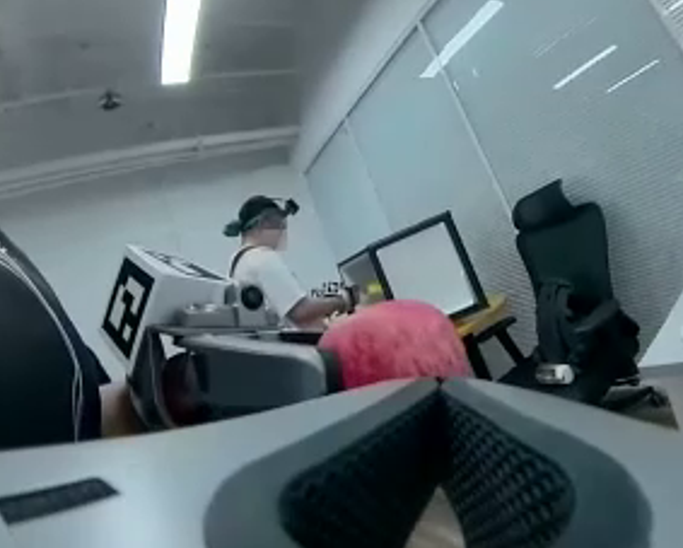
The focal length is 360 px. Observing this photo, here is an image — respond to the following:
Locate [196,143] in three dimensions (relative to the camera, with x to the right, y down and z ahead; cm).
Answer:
(-134.1, -111.0, 320.2)

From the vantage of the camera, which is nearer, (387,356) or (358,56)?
(387,356)

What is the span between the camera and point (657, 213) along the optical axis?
42.79 inches

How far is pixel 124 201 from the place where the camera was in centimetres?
347.7

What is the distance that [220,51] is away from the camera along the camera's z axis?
3180 millimetres

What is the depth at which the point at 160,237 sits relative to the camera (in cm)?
351.3

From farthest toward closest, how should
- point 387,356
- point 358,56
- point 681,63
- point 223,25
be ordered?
point 223,25 → point 358,56 → point 681,63 → point 387,356

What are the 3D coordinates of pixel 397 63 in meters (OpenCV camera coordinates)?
(0.307, -1.369, 2.130)

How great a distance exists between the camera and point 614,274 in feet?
4.435

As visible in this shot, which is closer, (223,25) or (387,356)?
(387,356)

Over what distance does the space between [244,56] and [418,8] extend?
2.200 metres

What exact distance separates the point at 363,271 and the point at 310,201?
2.262 metres

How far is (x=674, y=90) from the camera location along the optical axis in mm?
848

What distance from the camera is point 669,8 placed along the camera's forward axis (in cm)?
72.8

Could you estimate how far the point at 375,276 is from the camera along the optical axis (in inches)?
70.61

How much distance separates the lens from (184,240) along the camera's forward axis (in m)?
3.567

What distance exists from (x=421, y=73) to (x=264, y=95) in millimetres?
2447

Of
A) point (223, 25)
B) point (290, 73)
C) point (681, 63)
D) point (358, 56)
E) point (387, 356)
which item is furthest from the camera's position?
point (290, 73)

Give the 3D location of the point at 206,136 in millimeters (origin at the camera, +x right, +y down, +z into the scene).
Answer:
(-1275, -1193, 3238)

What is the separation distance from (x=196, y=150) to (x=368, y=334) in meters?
3.591

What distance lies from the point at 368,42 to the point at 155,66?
6.879ft

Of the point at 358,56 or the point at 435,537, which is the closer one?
the point at 435,537

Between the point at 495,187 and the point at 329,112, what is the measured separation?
1842mm
